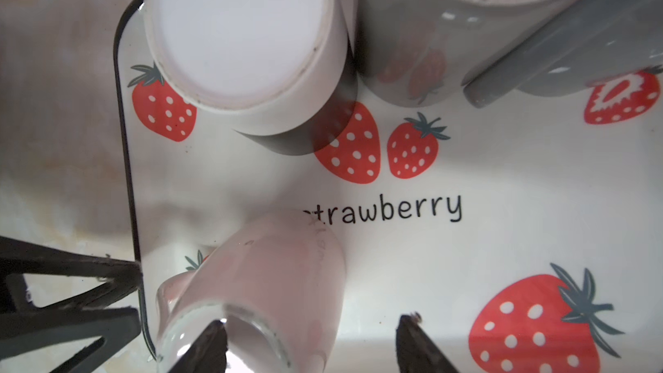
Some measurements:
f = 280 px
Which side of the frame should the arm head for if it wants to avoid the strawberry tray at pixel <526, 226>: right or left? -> Left
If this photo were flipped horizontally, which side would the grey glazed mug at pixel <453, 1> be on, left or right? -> Left
